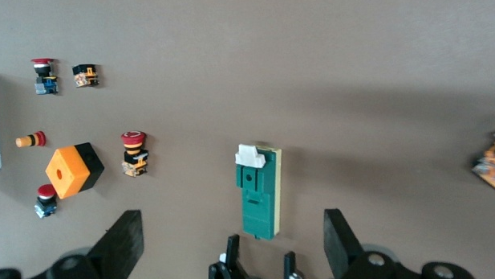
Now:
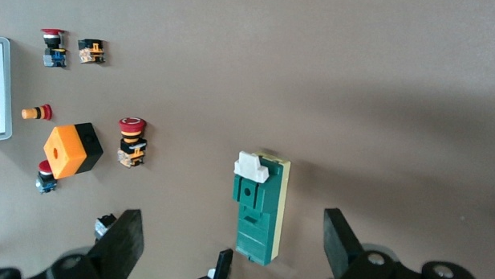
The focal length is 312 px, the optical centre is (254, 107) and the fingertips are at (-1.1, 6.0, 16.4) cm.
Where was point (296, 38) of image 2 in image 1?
[277, 47]
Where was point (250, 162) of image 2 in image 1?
[249, 152]
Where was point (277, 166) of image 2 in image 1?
[271, 154]
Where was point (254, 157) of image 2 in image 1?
[252, 147]
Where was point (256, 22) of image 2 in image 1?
[240, 35]
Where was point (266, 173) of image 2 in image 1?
[263, 159]
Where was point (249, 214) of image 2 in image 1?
[252, 197]
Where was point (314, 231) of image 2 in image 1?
[309, 204]
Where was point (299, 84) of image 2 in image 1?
[283, 84]
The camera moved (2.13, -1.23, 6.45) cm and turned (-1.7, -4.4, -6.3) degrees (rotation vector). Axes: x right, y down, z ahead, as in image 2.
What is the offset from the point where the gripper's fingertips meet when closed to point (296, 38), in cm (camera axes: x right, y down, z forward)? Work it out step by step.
Same point in image 1: (277, 47)
Lens distortion: small, but the shift is too small to rely on once the turn is undone
Depth: about 33.2 cm
Right of the camera = (x - centre x) * depth / focal length = (296 - 254) * 33.2 / 312 = 4.5 cm
Down from the camera = (y - centre y) * depth / focal length = (38 - 107) * 33.2 / 312 = -7.3 cm
From the fingertips = (right, down, depth) - fingertips = (4.5, -7.3, 33.2) - (-1.1, 6.0, 16.4) = (5.6, -13.3, 16.8) cm
Between the fingers? no
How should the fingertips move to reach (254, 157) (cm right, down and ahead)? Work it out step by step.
Same point in image 1: (252, 147)
Lens distortion: small
Corrected for the turn = (252, 147) rotated by (1.7, 4.4, 6.3) degrees = (272, 139)
Disparity in x = 272 - 254 = 18 px
Pixels from centre = 272 - 254 = 18 px
Depth = (focal length * move right - pixels from centre * move ahead) / disparity = (312 * 2.13 - 18 * 6.45) / 18 = (664.56 - 116.1) / 18 = 548.46 / 18 = 30.5 cm
Right of the camera = (x - centre x) * depth / focal length = (254 - 254) * 30.5 / 312 = 0.0 cm
Down from the camera = (y - centre y) * depth / focal length = (157 - 107) * 30.5 / 312 = 4.9 cm
From the fingertips = (right, down, depth) - fingertips = (0.0, 4.9, 30.5) - (-1.1, 6.0, 16.4) = (1.1, -1.1, 14.1) cm
Between the fingers? no
